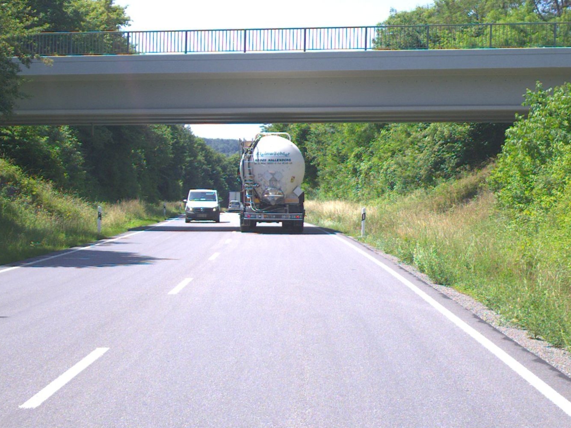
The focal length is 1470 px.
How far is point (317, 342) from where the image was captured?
49.0 ft

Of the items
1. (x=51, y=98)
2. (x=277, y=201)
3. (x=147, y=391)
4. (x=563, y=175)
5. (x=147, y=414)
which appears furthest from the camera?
(x=51, y=98)

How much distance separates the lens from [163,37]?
61612mm

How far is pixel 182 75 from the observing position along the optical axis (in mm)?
62333

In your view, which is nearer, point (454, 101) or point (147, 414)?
point (147, 414)

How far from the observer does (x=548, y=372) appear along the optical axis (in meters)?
12.4

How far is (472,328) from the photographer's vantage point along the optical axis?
16373 mm

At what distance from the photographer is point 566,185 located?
43.3m

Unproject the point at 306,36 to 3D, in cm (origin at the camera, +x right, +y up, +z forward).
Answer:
(85, 720, 5974)

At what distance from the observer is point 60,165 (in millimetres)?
76475

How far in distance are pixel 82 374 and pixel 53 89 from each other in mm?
52596

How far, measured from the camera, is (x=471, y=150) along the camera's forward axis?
236 feet

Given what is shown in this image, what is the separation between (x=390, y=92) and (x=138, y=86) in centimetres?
1093

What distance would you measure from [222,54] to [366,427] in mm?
51636

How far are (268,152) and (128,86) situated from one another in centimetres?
1018

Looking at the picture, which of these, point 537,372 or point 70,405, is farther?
point 537,372

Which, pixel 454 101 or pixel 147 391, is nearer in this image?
pixel 147 391

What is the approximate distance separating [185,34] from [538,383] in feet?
165

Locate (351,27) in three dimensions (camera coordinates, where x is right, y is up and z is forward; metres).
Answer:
(2.70, 7.54, 59.55)

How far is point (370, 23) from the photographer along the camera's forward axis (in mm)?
59289

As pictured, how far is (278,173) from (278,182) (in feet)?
1.16

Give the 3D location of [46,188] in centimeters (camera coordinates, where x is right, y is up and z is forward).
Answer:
(-1183, 125, 7303)

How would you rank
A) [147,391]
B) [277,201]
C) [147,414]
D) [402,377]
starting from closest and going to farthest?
[147,414] < [147,391] < [402,377] < [277,201]
